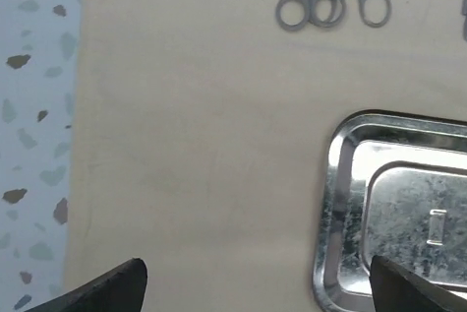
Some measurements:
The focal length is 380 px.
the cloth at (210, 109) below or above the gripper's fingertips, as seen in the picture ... above
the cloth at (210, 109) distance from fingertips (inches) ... 7.2
